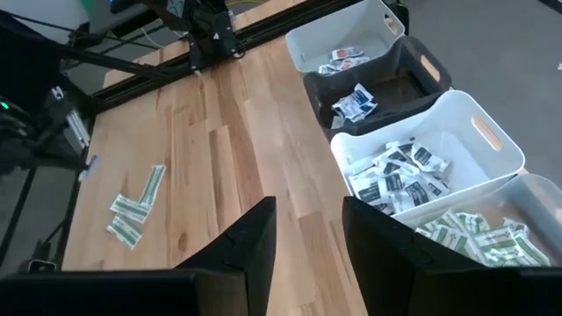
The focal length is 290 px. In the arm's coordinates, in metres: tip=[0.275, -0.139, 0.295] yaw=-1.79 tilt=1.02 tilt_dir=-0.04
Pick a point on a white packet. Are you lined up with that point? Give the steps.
White packet: pixel (426, 161)
Where the gripper would land if lowered vertically: (366, 314)
Offset right in the image ≈ 0.115 m
Offset up in the image ≈ 0.186 m
Image right, in the arm's axes = (cos(yaw), sin(yaw)) = (cos(-1.79), sin(-1.79)) = (-0.217, -0.976)
Image up, in the arm's axes = (-sin(yaw), cos(yaw)) = (0.976, -0.217)
Move = offset right * image right + offset up * image up = 0.115 * (-0.217, -0.976) + 0.186 * (0.976, -0.217) = (0.157, -0.153) m
New position = tip + move = (0.275, -0.139) + (0.157, -0.153) = (0.432, -0.292) m
Distance to move = sqrt(0.157^2 + (-0.153)^2) = 0.219 m
Lined up (within 0.02 m)? 0.219 >= 0.02, so no
